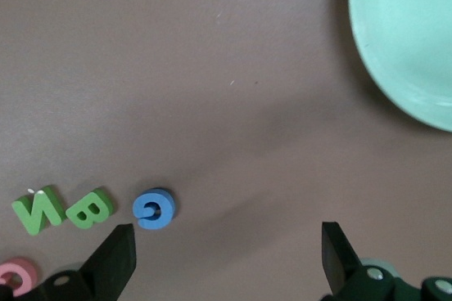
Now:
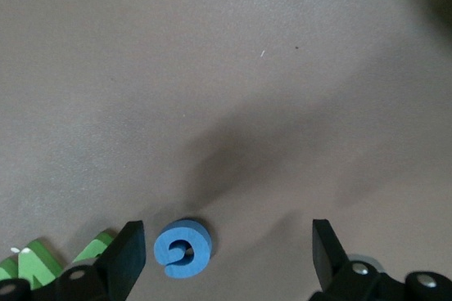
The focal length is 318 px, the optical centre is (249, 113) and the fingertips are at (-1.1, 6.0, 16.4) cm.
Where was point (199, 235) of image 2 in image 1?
[167, 200]
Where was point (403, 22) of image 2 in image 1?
[331, 77]
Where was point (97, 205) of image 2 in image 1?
[96, 168]
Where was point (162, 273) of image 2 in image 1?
[136, 224]
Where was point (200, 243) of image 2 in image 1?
[166, 206]
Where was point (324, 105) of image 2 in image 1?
[270, 124]
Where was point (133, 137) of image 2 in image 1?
[131, 124]
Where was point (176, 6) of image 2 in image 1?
[177, 40]
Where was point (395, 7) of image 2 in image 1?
[327, 66]
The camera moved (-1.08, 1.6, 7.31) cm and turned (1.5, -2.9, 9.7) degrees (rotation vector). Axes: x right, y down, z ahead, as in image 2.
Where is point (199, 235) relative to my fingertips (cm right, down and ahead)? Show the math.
Match in image 1: (167, 200)
Lens distortion: small
Without the rotation = (167, 200) rotated by (-1.5, 2.9, -9.7) degrees = (200, 219)
Shift in y = 219 - 235 = -16 px
Pixels from centre = 219 - 113 = 106 px
Depth = (focal length · move down - pixels from centre · move ahead) / shift = (318 · 1.6 - 106 · 7.31) / (-16) = (508.8 - 774.86) / (-16) = -266.06 / (-16) = 16.6 cm
Right of the camera = (x - centre x) · depth / focal length = (199 - 249) · 16.6 / 318 = -2.6 cm
Down from the camera = (y - centre y) · depth / focal length = (235 - 113) · 16.6 / 318 = 6.4 cm
From the fingertips = (right, down, depth) - fingertips = (-2.6, 6.4, 16.6) - (-1.1, 6.0, 16.4) = (-1.5, 0.4, 0.2) cm
Between the fingers? yes
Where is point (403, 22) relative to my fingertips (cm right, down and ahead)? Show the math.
Match in image 1: (331, 77)
Lens distortion: small
Without the rotation = (331, 77) rotated by (-1.5, 2.9, -9.7) degrees = (341, 70)
Shift in x = 341 - 403 = -62 px
Pixels from centre = 341 - 249 = 92 px
Depth = (focal length · move right - pixels from centre · move ahead) / shift = (318 · (-1.08) - 92 · 7.31) / (-62) = (-343.44 - 672.52) / (-62) = -1015.96 / (-62) = 16.4 cm
Right of the camera = (x - centre x) · depth / focal length = (403 - 249) · 16.4 / 318 = 7.9 cm
Down from the camera = (y - centre y) · depth / focal length = (22 - 113) · 16.4 / 318 = -4.7 cm
From the fingertips = (right, down, depth) - fingertips = (7.9, -4.7, 16.4) - (-1.1, 6.0, 16.4) = (9.0, -10.7, 0.0) cm
Between the fingers? no
